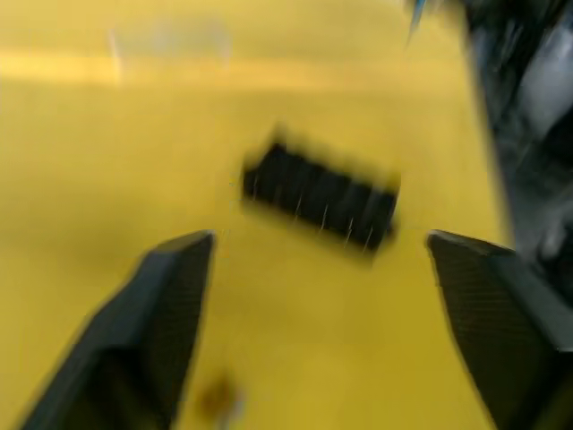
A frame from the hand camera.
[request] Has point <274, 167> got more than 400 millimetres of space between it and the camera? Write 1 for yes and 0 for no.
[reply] 0
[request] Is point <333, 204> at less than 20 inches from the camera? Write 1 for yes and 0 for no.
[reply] 1
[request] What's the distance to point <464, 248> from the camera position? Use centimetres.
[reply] 8.3 centimetres
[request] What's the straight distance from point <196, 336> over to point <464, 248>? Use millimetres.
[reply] 68 millimetres
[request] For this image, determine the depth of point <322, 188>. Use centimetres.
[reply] 21.3 centimetres
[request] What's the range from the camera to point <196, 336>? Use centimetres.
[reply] 8.7 centimetres
